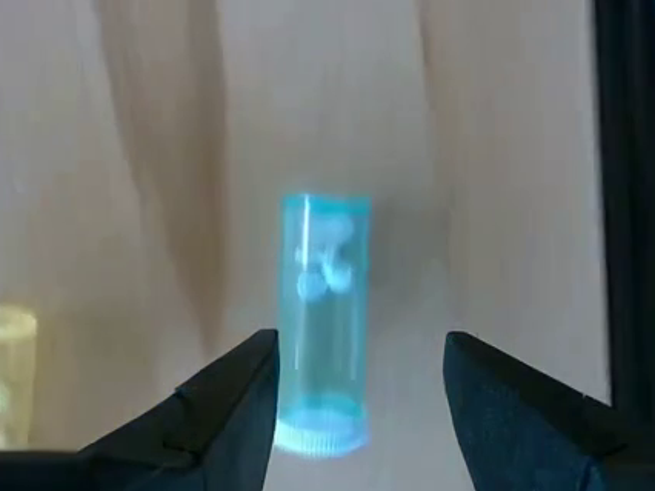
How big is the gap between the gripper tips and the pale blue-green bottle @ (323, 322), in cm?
Around 2.4 cm to the pale blue-green bottle @ (323, 322).
